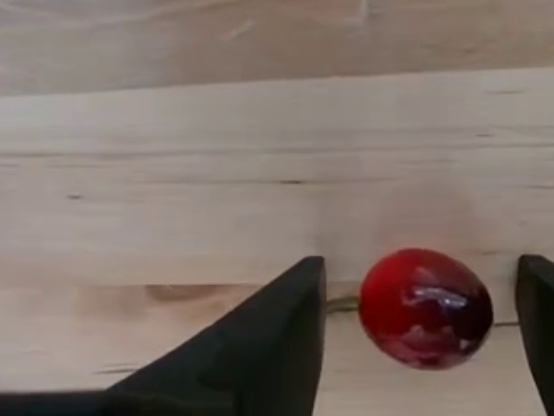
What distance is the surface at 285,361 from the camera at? I'd estimate 3.0 in.
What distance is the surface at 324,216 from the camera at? I'd estimate 4.2 in.
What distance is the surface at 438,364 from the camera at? I'd estimate 3.8 in.
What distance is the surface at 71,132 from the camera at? I'd estimate 4.3 in.
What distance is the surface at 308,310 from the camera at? I'd estimate 3.4 in.
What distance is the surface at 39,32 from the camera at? I'd estimate 3.9 in.
